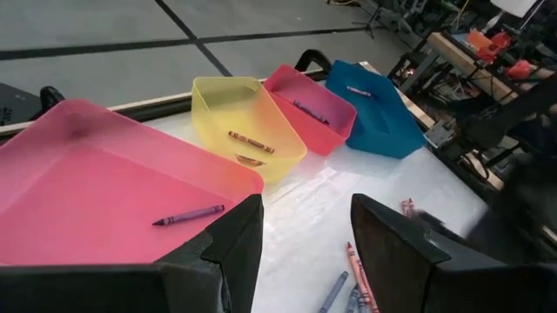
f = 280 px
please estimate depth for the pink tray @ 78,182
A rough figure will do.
0.3 metres.
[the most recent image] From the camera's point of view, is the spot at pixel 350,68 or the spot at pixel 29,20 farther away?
The spot at pixel 29,20.
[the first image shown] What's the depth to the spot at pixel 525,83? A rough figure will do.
2.0 metres.
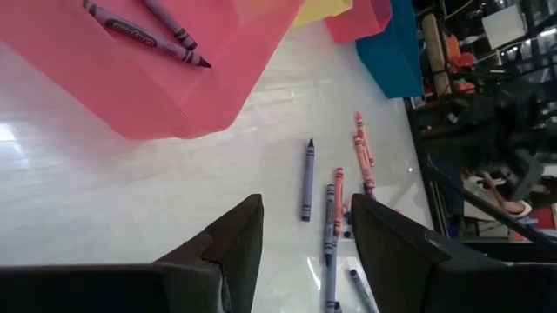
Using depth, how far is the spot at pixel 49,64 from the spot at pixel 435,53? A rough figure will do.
2.7 metres.
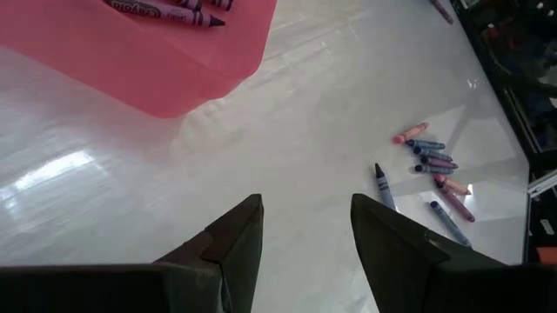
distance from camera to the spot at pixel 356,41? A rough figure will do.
0.3 metres.
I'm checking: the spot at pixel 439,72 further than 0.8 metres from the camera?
No.
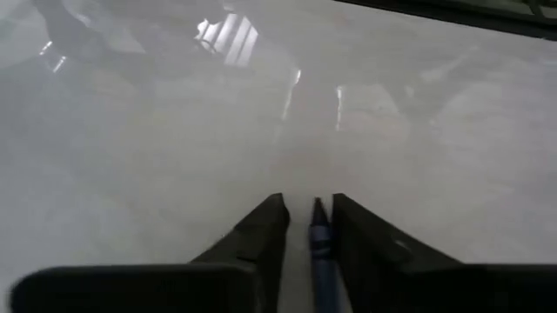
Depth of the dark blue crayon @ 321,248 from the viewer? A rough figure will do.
0.1 metres.
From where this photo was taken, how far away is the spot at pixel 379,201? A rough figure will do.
0.1 metres.
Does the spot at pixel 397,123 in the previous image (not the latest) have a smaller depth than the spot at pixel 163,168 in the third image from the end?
No.
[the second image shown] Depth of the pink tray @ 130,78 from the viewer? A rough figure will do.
0.1 metres.
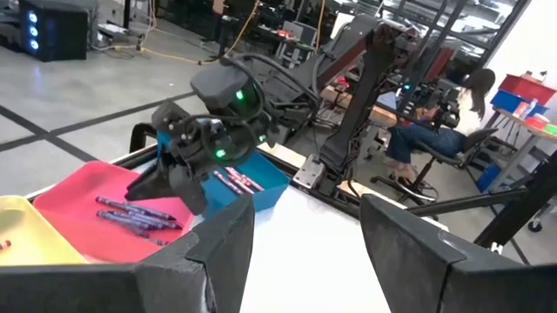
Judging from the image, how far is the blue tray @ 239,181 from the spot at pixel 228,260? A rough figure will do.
0.6 metres.
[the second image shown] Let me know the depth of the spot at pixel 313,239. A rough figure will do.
0.3 metres.
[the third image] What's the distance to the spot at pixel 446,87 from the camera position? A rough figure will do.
0.5 metres.
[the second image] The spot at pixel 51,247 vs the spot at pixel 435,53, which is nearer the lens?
The spot at pixel 51,247.
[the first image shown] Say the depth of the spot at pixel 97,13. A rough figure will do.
2.0 metres.
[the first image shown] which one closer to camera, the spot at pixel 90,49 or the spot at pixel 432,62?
The spot at pixel 90,49.
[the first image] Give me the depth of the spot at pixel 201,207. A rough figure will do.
0.4 metres.
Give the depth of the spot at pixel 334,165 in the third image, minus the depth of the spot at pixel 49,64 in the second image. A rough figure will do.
0.1 metres.
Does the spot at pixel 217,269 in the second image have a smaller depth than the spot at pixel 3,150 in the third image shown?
Yes.
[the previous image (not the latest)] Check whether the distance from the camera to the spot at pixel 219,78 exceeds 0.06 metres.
Yes.
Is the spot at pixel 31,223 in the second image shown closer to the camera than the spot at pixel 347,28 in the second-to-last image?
Yes.
